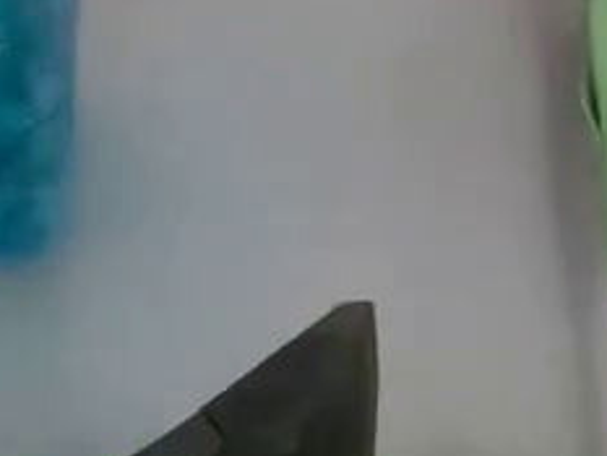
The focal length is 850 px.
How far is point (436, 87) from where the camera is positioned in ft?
0.629

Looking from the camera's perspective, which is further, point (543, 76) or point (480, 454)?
point (543, 76)

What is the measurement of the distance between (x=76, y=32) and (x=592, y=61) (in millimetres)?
111

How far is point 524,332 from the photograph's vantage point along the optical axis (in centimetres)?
17.3

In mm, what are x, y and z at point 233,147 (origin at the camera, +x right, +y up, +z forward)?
(-14, 17, 184)

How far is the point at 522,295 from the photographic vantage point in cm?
17.6

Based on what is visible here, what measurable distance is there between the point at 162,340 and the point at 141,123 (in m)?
0.046

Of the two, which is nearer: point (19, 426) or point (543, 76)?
point (19, 426)

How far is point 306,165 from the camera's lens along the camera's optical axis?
0.184 metres

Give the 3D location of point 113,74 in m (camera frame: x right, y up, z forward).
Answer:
(-0.039, 0.033, 0.188)

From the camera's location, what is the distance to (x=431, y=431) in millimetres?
166

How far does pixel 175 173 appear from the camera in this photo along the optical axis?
18.1 cm

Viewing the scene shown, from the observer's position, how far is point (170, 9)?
194mm

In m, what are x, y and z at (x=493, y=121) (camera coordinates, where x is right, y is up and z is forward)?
(0.044, 0.025, 0.190)

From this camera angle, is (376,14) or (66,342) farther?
(376,14)

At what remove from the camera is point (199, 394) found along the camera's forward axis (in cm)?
16.6

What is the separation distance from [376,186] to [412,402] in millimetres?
47

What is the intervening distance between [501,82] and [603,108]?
3.0 cm

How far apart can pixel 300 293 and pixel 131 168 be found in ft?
0.143

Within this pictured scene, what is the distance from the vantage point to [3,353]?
16.8 cm

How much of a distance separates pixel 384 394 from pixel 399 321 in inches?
0.60
